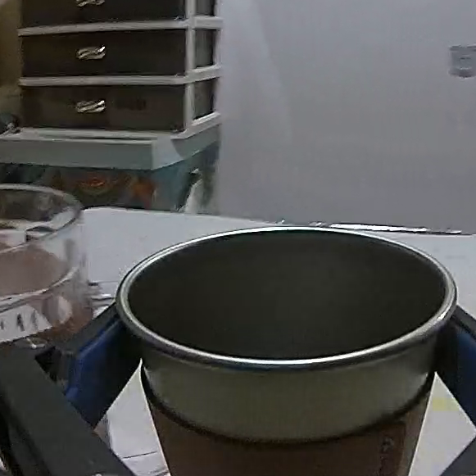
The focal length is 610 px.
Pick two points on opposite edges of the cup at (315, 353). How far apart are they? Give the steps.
Actual size ≈ 5.8 cm
Edges: (142, 353), (434, 353)
Size in the image = 434 - 142 = 292 px
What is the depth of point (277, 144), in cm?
118.6
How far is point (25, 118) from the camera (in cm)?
103.8
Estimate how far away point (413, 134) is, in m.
1.129
